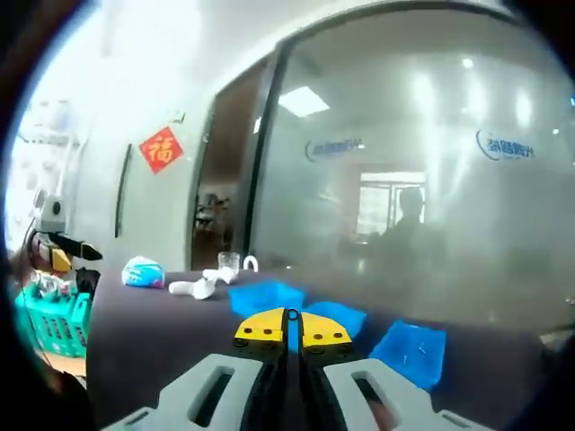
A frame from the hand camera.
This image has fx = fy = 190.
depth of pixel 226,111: 1.379 m
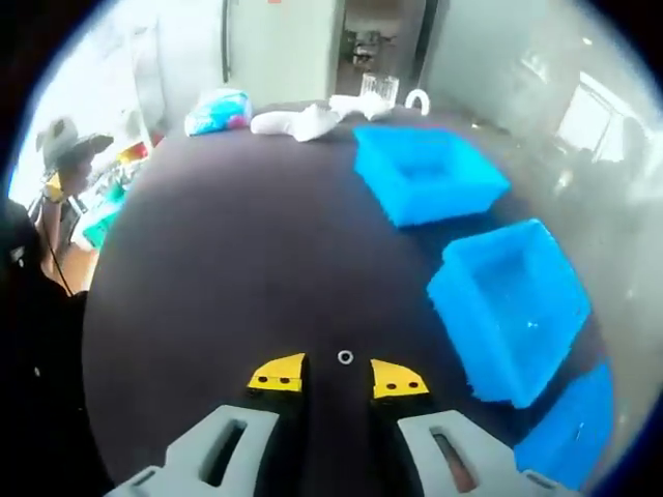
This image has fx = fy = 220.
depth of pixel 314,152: 0.269 m
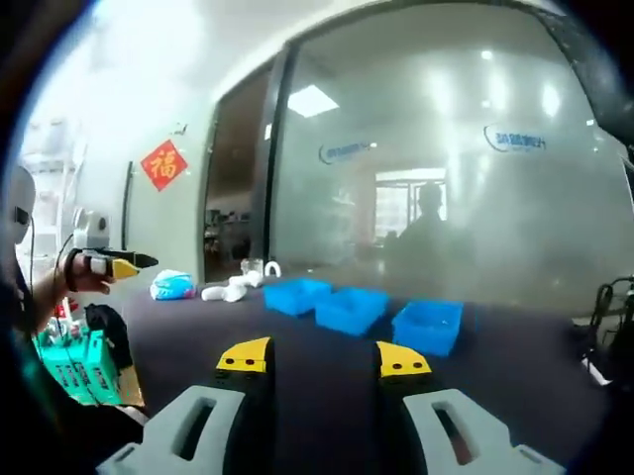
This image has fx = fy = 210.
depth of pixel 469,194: 0.522 m
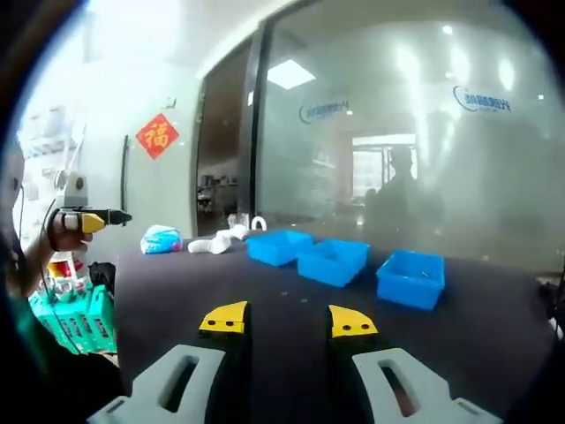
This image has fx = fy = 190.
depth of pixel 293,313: 0.254 m
